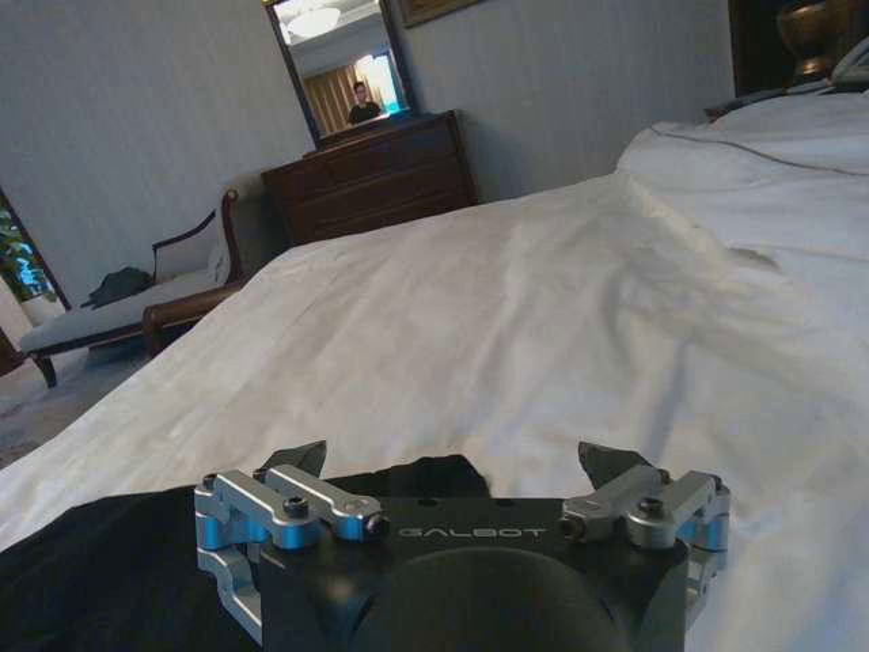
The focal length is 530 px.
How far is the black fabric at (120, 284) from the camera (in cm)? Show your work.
Real size: about 39.7 cm
Edges: (90, 296), (146, 274)
Apparent size = sqrt((146 - 90)^2 + (296 - 274)^2) = 60 px
Depth = focal length * real size / apparent size = 530 * 39.7 / 60 = 350.7 cm
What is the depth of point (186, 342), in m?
1.098
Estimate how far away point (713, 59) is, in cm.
300.6
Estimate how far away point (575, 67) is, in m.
3.101
